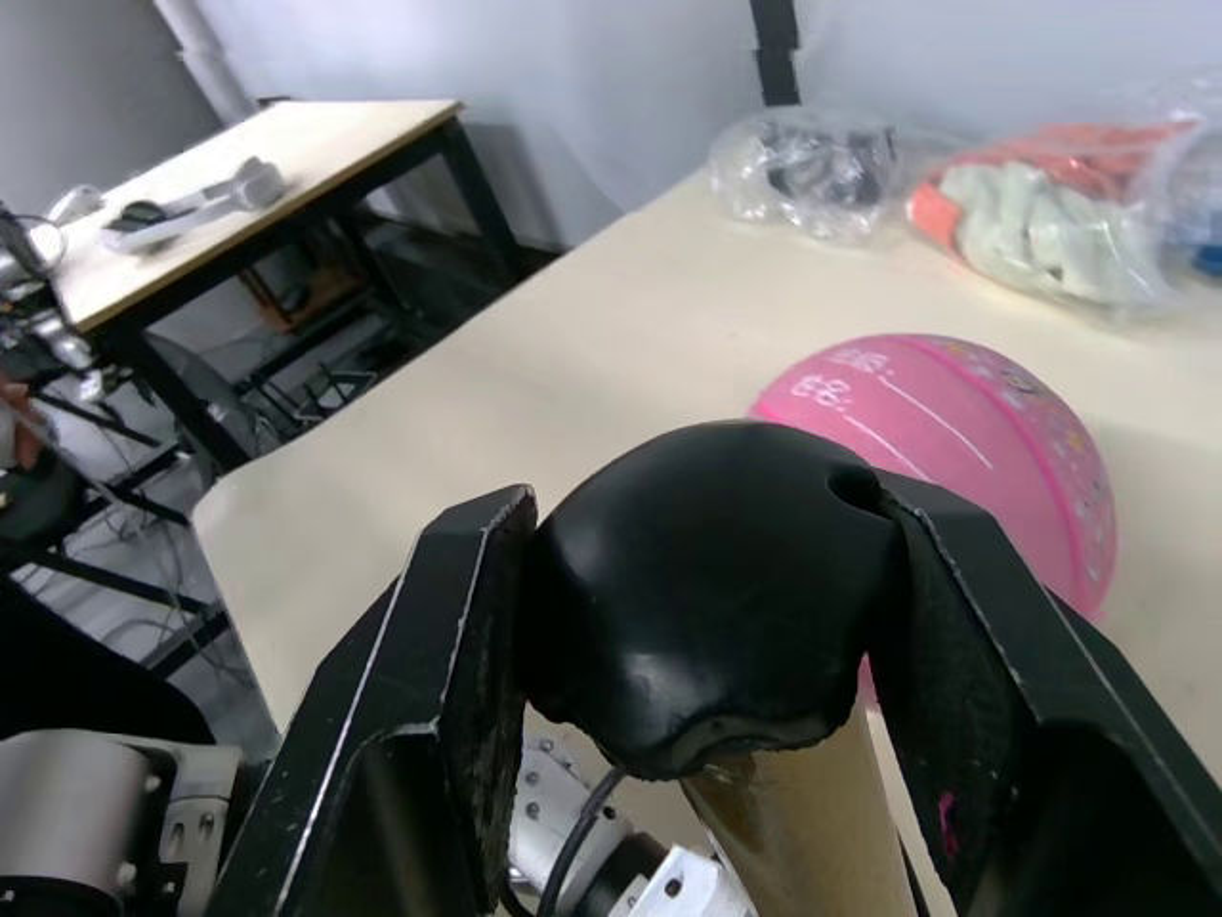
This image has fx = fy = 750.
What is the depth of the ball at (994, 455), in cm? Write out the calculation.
True size ≈ 14.3 cm
Edge pixels: (819, 351), (1116, 529)
Size in the image = sqrt((1116 - 819)^2 + (529 - 351)^2) = 346 px
Distance = focal length * true size / size in the image = 750 * 14.3 / 346 = 31.0 cm
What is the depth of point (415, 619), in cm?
6.7
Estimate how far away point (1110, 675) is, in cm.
6.0
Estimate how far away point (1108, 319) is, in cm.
50.8
